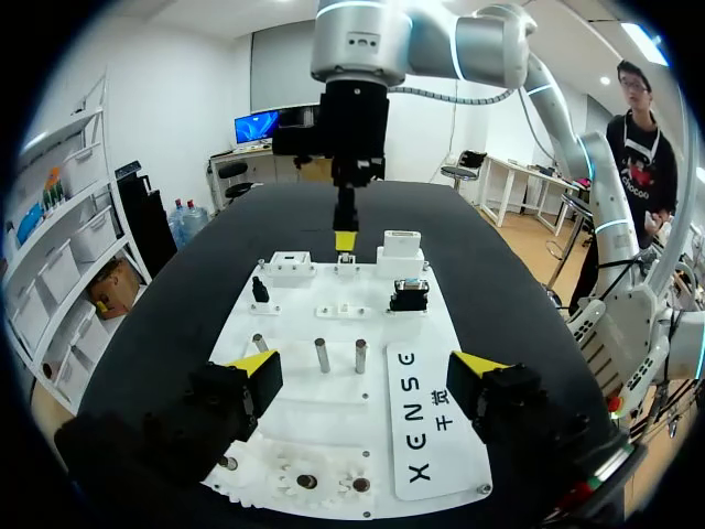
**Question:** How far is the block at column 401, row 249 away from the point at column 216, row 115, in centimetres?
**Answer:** 308.0 cm.

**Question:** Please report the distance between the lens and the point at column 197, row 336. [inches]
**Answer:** 8.3 in.

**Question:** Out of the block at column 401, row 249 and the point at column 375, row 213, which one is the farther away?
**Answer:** The point at column 375, row 213.

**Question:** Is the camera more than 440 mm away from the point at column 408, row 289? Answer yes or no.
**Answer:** No.

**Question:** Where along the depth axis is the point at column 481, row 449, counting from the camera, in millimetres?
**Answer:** 120 mm.

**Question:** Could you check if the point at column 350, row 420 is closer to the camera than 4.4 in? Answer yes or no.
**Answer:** No.

